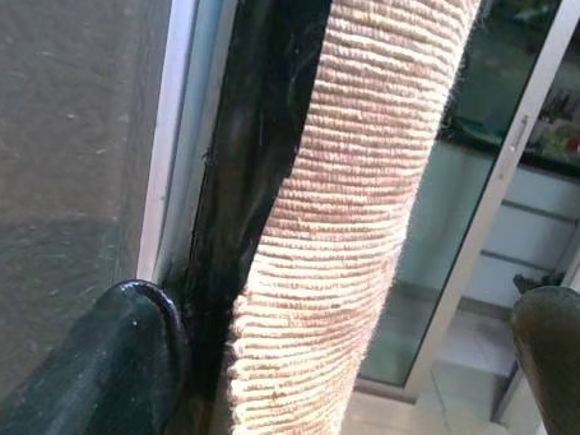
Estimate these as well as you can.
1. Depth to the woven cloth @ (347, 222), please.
The camera is separated from the woven cloth @ (347, 222) by 87 mm.
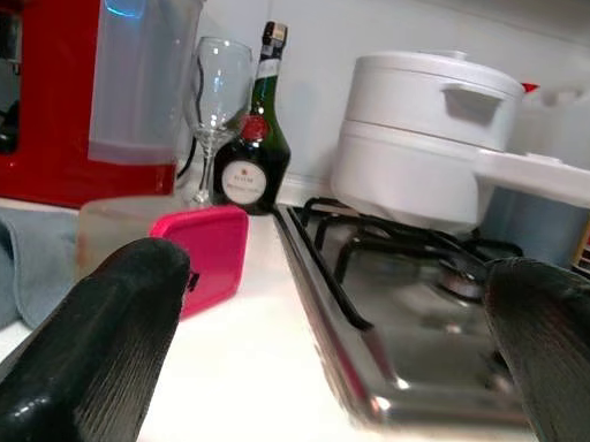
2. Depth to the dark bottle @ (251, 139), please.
The camera is separated from the dark bottle @ (251, 139) by 574 mm.
